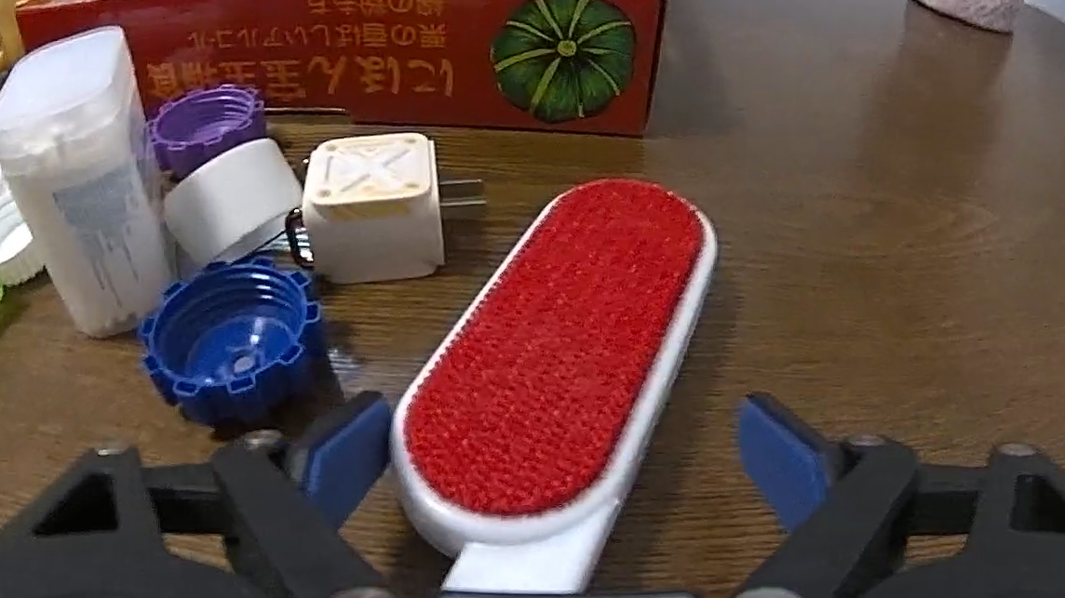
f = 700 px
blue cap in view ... YES
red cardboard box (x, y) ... (400, 54)
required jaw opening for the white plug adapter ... 4.2 centimeters
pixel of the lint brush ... (559, 361)
